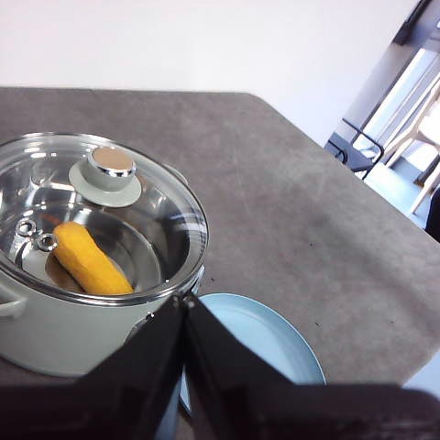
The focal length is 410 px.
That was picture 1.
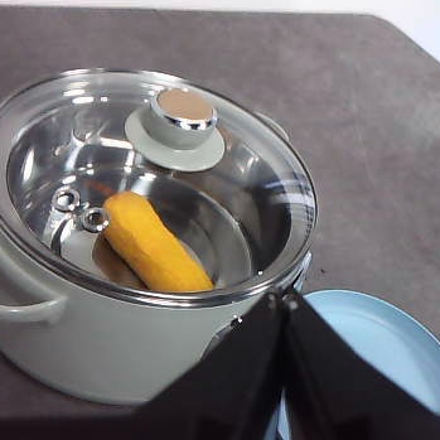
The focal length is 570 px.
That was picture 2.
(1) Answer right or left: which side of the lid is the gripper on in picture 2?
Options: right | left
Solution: right
